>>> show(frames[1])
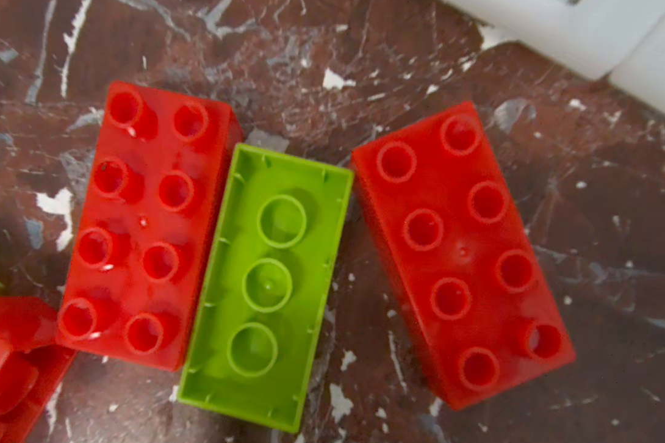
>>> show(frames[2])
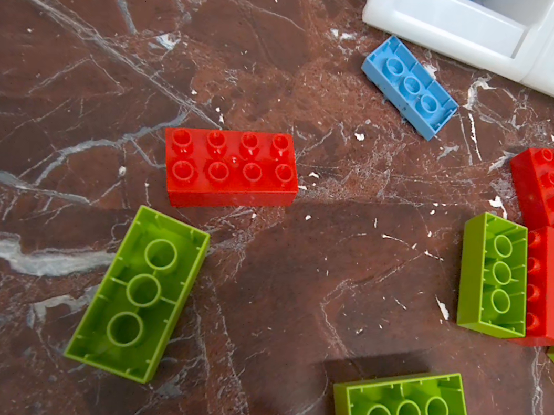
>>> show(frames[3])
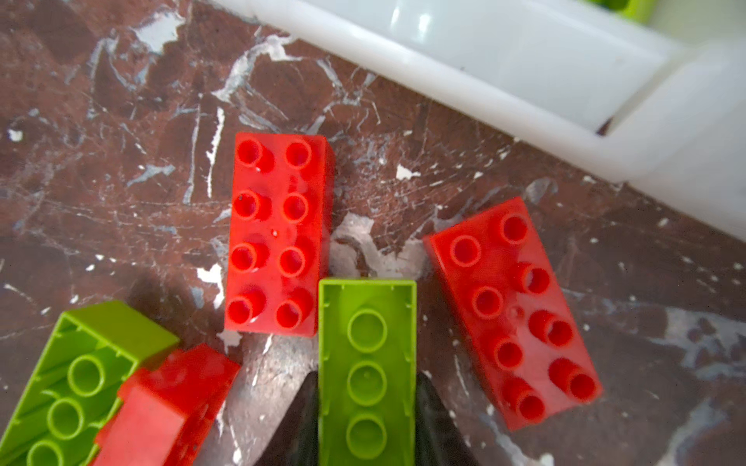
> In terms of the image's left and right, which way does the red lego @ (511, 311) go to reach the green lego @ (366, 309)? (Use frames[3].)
left
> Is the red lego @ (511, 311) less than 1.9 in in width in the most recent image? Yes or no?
yes
